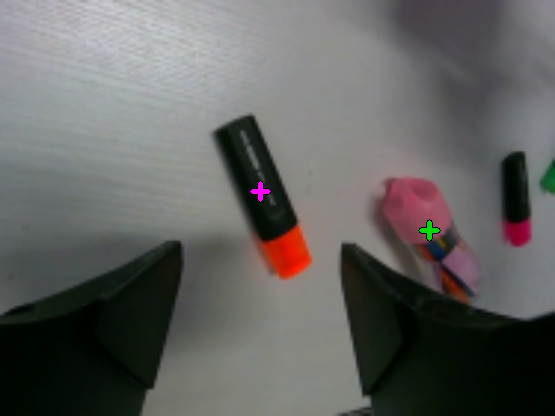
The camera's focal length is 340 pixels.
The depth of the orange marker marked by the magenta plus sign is 0.198 meters.
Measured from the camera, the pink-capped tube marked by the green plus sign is 0.245 meters away.
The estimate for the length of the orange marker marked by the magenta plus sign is 0.104 meters.
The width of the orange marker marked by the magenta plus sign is 0.027 meters.
